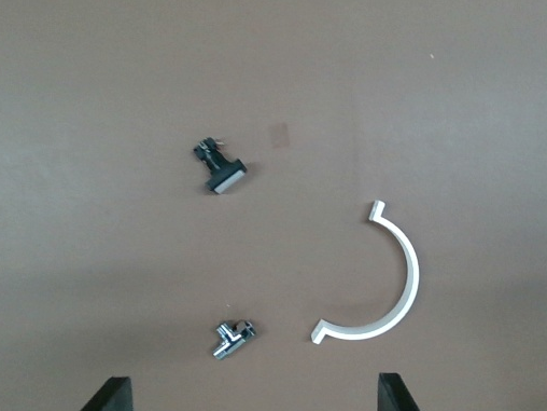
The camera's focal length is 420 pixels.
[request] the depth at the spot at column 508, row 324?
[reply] 52.9 cm
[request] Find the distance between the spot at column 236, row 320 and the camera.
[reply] 52.9 cm
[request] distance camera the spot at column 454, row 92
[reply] 52.3 cm
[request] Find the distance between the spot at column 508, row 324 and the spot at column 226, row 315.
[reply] 36.9 cm
